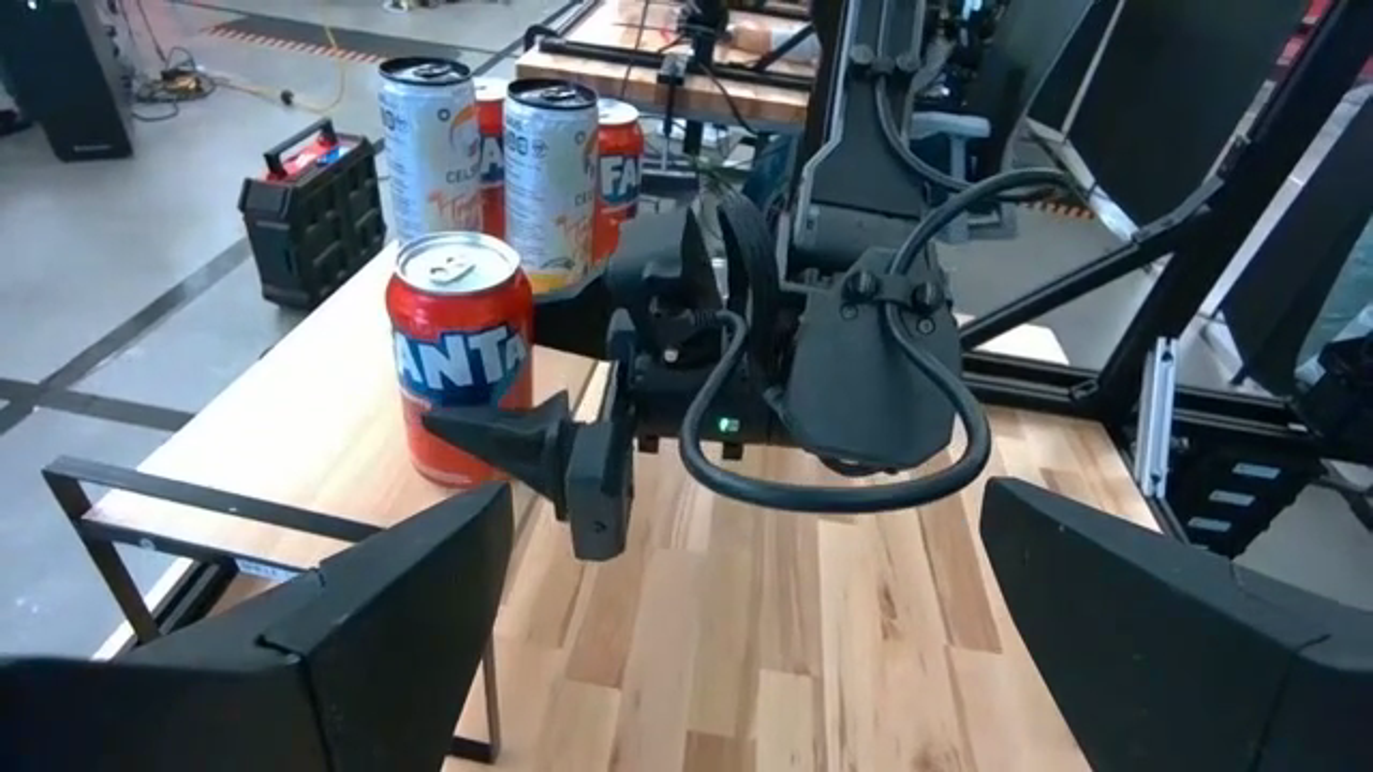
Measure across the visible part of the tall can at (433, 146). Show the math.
True size ≈ 5.5 cm
Edges: (388, 152), (479, 141)
Apparent size = √((479 - 388)² + (152 - 141)²) = 92 px
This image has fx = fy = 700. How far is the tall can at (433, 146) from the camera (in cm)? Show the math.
Distance from the camera = focal length × true size / apparent size = 700 × 5.5 / 92 = 41.8 cm
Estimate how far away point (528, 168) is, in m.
0.414
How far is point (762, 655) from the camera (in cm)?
47.8
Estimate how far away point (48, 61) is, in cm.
255.5
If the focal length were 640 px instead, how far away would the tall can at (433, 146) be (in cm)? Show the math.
Distance from the camera = focal length × true size / apparent size = 640 × 5.5 / 92 = 38.3 cm
